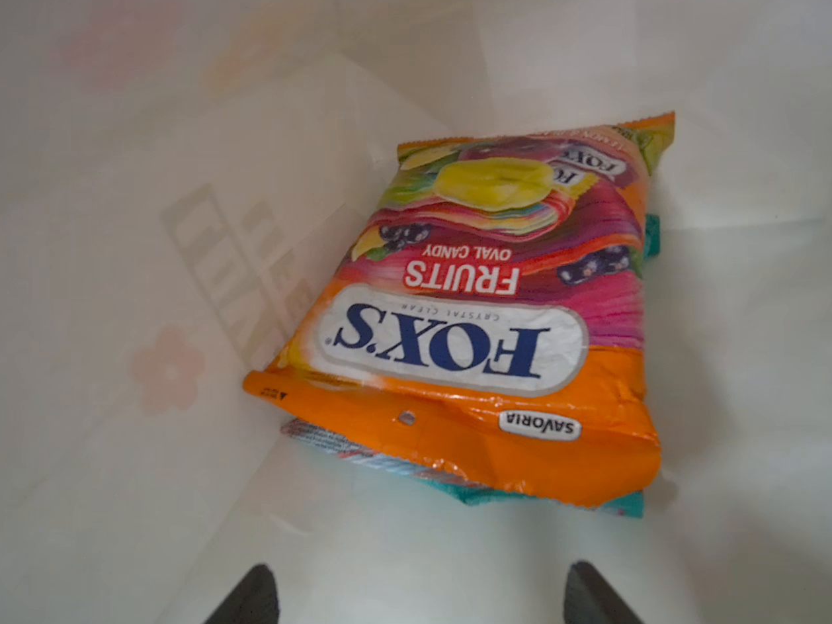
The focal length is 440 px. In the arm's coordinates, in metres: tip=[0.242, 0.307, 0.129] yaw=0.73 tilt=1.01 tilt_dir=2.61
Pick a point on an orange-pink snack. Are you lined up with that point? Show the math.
Orange-pink snack: at (482, 323)
Spot straight below the gripper: (538, 584)
Error right in the image ~ 0.003 m
Error up in the image ~ 0.081 m
Image right, in the arm's axes = (cos(yaw), sin(yaw)) = (cos(0.73), sin(0.73)) = (0.745, 0.667)
Image up, in the arm's axes = (-sin(yaw), cos(yaw)) = (-0.667, 0.745)
Move = error right * image right + error up * image up = 0.003 * (0.745, 0.667) + 0.081 * (-0.667, 0.745) = (-0.052, 0.062) m
Goal = tip + move = (0.242, 0.307) + (-0.052, 0.062) = (0.190, 0.369) m
Length of the move = sqrt((-0.052)**2 + 0.062**2) = 0.081 m
Lined up (within 0.02 m)? 0.081 >= 0.02, so no
